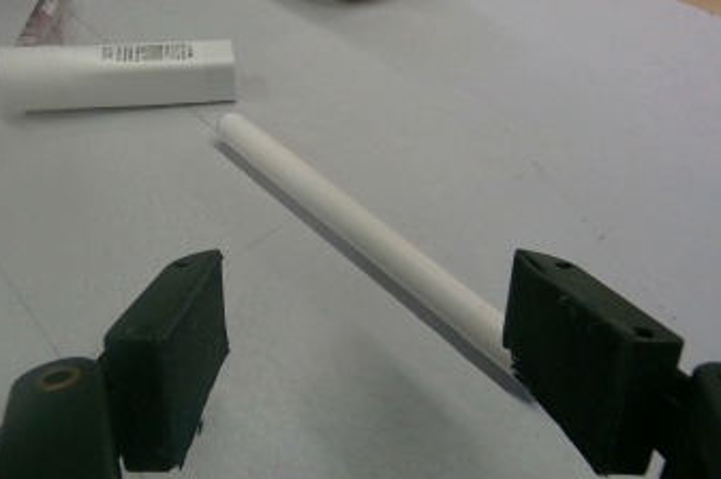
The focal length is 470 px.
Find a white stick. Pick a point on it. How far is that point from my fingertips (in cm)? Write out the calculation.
Where the fingertips would meet: at (361, 283), depth ≈ 11.2 cm
White stick: at (354, 225), depth ≈ 15.5 cm
Ahead = object depth - fingertip depth = 15.5 - 11.2 = 4.3 cm
Right of the fingertips ≈ 0.1 cm
Down from the fingertips ≈ -1.7 cm
Distance = √(ahead² + right² + down²) = √(4.3² + 0.1² + (-1.7)²) = 4.6 cm
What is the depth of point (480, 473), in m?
0.12
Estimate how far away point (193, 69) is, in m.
0.19
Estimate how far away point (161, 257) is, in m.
0.15
